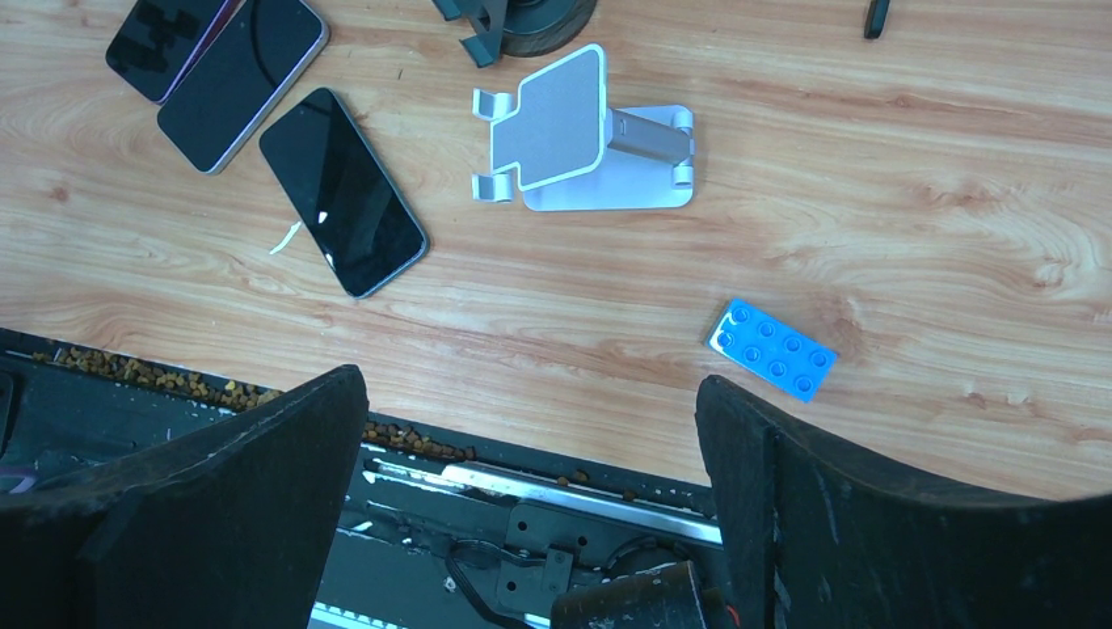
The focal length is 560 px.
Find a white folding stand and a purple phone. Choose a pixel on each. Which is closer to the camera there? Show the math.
White folding stand: at (599, 157), depth ≈ 27.5 cm
Purple phone: at (168, 33), depth ≈ 42.8 cm
Compare the depths: 27.5 < 42.8
Closer: white folding stand
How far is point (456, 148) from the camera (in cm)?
39.2
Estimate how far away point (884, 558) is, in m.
0.063
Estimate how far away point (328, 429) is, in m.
0.125
